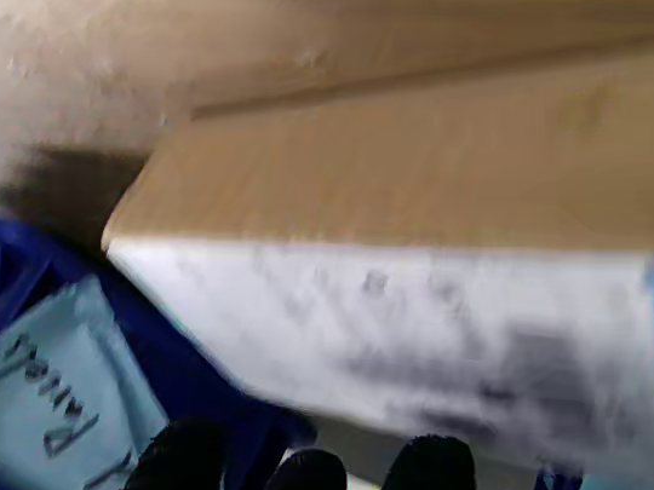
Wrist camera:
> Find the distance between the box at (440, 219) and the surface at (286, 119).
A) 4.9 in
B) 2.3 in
B
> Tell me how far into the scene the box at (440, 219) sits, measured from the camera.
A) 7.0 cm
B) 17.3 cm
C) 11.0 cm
C
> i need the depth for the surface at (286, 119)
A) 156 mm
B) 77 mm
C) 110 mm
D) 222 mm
A
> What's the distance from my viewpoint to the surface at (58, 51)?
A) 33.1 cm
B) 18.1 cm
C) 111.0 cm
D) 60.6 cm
B
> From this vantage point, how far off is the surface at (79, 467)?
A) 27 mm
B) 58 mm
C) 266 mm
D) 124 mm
C
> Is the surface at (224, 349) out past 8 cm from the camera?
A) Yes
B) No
A
